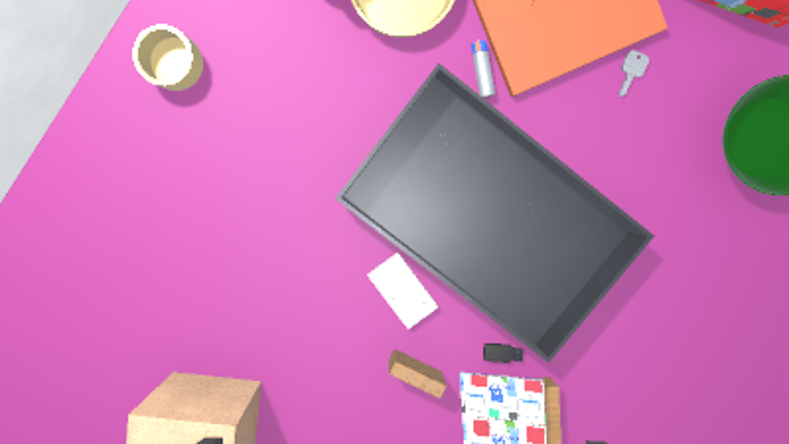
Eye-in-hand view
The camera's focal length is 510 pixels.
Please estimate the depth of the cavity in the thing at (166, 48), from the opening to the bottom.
0.03 m
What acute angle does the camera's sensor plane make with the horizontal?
5 deg
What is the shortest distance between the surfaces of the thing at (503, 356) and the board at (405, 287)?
0.06 m
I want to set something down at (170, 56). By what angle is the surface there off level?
0 deg
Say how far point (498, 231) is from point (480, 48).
0.17 m
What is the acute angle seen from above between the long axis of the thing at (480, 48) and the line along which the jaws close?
78 deg
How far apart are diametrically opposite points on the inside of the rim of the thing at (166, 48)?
0.04 m
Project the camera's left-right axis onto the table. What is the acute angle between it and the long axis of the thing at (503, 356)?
5 deg
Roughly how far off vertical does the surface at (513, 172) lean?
90 deg
